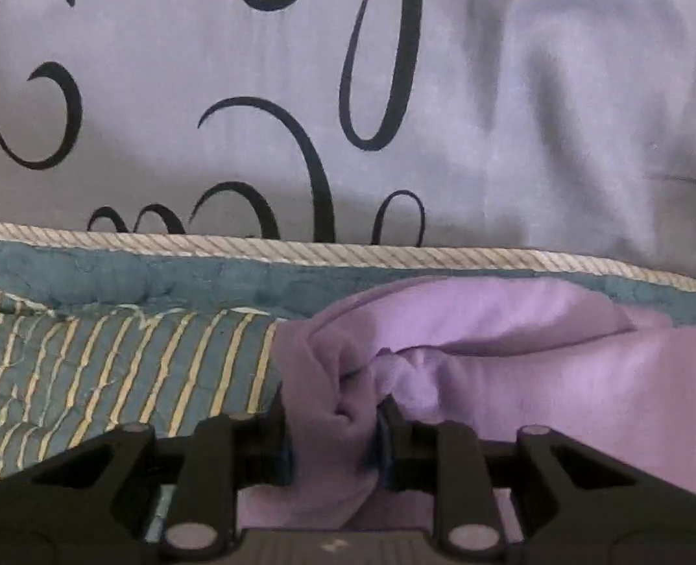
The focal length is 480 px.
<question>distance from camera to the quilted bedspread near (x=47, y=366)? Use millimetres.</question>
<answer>217mm</answer>
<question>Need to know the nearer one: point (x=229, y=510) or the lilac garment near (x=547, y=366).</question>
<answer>point (x=229, y=510)</answer>
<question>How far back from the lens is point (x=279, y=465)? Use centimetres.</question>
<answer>10.0cm</answer>
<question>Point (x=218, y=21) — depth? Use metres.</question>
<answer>0.169m</answer>
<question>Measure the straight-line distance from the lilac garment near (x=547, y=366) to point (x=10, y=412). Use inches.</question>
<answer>9.9in</answer>
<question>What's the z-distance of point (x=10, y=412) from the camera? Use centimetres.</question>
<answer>20.1cm</answer>
